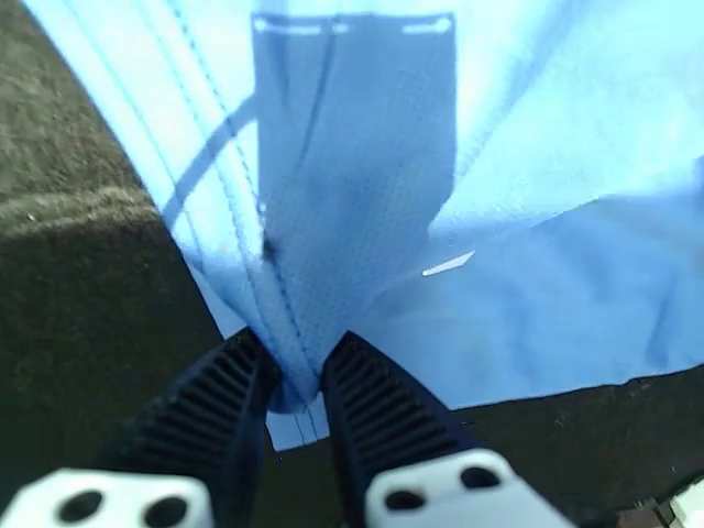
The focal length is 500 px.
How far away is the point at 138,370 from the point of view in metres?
0.19

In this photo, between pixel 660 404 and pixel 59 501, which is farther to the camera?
pixel 660 404

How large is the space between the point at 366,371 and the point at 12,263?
5.09 inches

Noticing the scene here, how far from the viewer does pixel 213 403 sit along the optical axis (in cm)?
9.5

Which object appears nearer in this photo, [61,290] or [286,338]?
[286,338]

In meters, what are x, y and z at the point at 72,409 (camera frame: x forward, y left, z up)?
(0.202, 0.113, -0.059)

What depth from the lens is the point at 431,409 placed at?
0.310 feet

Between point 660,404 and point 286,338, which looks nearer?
point 286,338

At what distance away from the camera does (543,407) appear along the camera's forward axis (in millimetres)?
229

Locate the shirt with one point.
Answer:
[528, 165]

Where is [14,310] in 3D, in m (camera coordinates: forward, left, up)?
(0.173, 0.117, -0.017)

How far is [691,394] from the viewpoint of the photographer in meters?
0.23

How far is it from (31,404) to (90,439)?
2.9 centimetres

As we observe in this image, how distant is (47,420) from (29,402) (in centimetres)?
1.2

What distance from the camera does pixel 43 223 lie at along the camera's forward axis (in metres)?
0.16

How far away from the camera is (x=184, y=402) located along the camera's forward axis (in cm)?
9.3

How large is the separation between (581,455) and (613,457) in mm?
18

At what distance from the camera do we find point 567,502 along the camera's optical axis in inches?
10.83
